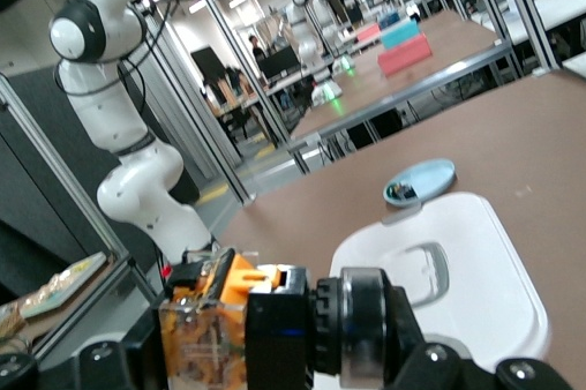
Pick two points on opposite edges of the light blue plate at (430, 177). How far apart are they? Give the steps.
Physical size ≈ 18.0 cm
Edges: (385, 199), (454, 167)
Size in pixels = √((454 − 385)² + (199 − 167)²) = 76 px
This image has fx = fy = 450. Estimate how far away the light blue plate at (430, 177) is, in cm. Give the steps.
Distance = focal length × physical size ÷ size in pixels = 450 × 18.0 ÷ 76 = 106.6 cm
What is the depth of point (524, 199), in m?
0.833
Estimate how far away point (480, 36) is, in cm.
239.9
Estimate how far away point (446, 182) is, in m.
1.025
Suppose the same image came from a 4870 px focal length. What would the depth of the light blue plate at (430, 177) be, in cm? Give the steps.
Distance = focal length × physical size ÷ size in pixels = 4870 × 18.0 ÷ 76 = 1153.4 cm
